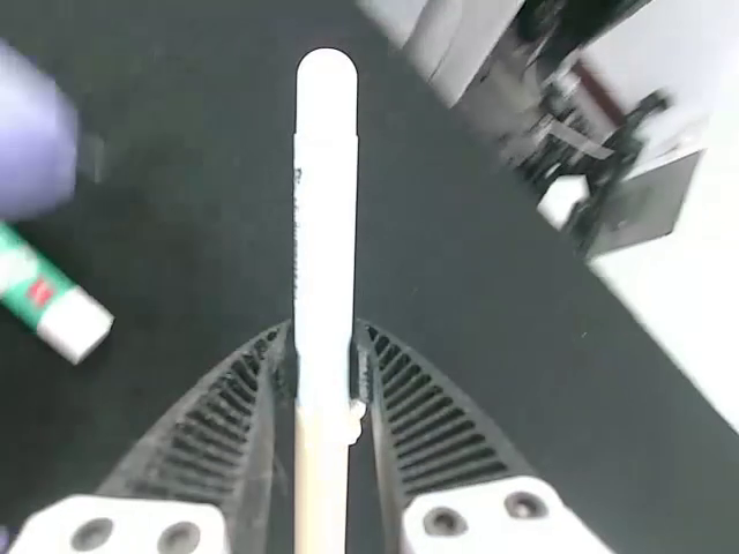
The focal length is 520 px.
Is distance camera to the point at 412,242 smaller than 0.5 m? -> yes
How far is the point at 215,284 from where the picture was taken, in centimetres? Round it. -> 26 cm
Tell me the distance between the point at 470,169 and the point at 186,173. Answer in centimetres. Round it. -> 19 cm
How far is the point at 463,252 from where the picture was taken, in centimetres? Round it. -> 34 cm
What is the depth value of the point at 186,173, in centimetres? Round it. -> 27 cm
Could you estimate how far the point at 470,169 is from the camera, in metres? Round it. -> 0.36 m
